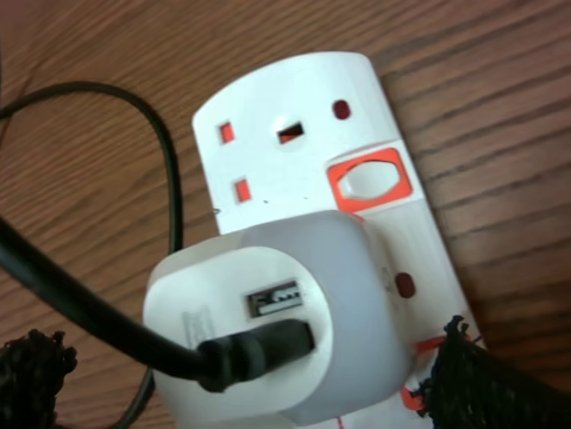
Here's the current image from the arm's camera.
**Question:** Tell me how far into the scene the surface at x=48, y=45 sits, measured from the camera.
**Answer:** Around 22.6 centimetres

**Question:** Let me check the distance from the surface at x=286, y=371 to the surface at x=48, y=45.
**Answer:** Around 24.7 centimetres

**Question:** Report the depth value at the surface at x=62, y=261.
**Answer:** Around 20.3 centimetres

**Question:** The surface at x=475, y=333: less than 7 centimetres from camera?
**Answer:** Nope

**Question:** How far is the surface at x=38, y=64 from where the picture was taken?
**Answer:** Around 22.8 centimetres

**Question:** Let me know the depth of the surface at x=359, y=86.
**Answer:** Around 12.3 centimetres

